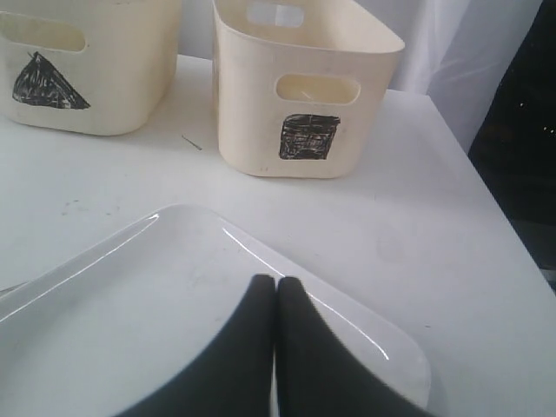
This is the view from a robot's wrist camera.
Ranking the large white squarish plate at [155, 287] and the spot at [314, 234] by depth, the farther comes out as the spot at [314, 234].
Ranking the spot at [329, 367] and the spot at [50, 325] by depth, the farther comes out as the spot at [50, 325].
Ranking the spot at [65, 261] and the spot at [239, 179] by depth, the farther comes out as the spot at [239, 179].
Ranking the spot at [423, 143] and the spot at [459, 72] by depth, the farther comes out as the spot at [459, 72].
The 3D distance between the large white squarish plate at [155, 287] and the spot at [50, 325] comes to sixty-six millimetres.
